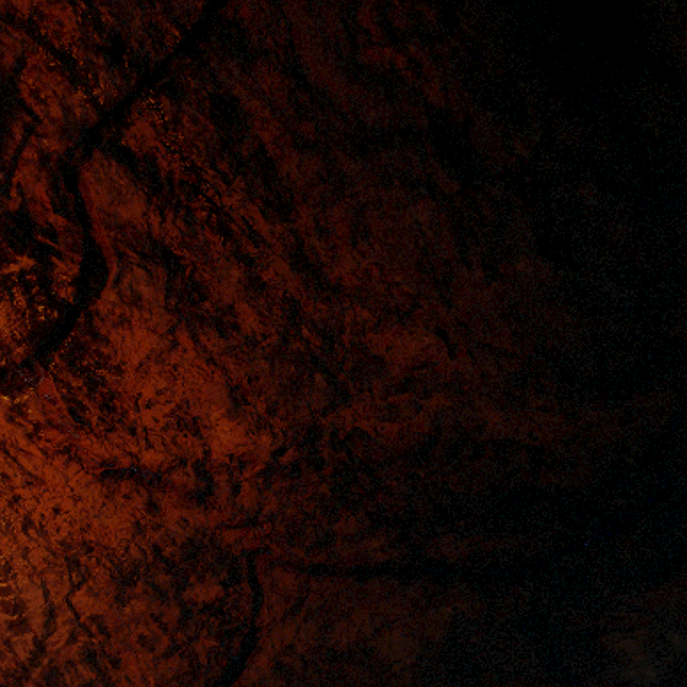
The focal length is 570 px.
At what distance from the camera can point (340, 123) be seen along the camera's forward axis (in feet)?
7.28

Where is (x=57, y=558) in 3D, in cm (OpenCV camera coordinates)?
(-137, 103, 256)

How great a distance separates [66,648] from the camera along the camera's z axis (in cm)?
256

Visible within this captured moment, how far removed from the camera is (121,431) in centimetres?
246

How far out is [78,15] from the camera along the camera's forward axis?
210 cm

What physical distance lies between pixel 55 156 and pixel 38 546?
1.73 meters

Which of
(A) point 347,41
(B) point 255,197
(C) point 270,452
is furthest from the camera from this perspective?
(C) point 270,452

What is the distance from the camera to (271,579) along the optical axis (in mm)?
2724

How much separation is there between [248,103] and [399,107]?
547 mm

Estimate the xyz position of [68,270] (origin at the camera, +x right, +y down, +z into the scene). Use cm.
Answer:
(-109, -28, 226)

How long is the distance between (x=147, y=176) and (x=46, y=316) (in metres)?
0.69

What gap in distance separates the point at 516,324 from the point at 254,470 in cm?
128

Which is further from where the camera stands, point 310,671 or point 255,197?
point 310,671

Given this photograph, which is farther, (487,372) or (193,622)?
(193,622)

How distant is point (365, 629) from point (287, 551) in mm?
642

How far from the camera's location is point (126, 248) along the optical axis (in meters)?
2.28

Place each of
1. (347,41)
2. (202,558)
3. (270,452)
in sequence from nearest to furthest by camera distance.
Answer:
(347,41) → (270,452) → (202,558)

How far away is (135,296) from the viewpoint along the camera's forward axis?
2.30m

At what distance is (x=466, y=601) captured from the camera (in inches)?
112

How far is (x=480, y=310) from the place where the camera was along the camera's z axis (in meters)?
2.28

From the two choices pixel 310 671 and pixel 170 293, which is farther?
pixel 310 671

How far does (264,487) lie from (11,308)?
1.28 meters

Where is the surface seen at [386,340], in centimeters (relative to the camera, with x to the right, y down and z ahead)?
(17, 0, 235)
